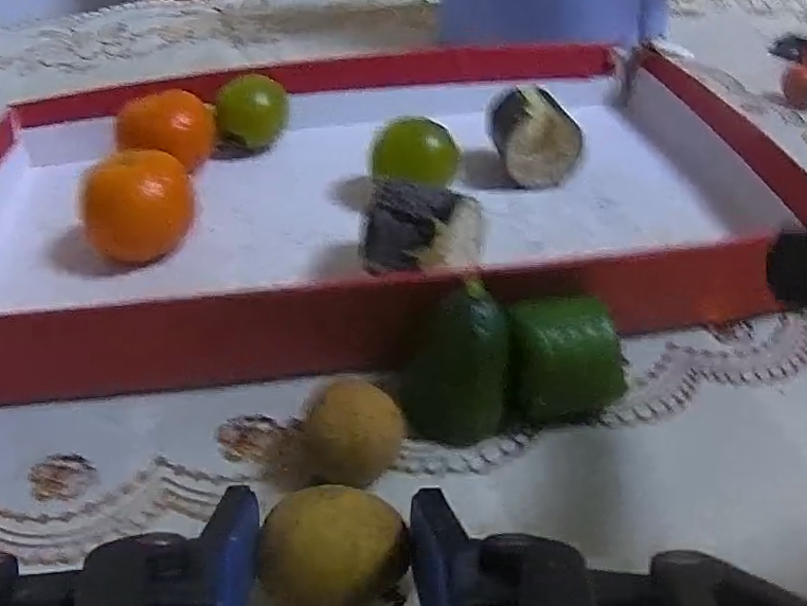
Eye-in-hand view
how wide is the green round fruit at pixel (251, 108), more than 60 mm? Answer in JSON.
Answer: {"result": false}
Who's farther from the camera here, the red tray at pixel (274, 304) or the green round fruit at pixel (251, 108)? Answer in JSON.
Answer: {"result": "green round fruit"}
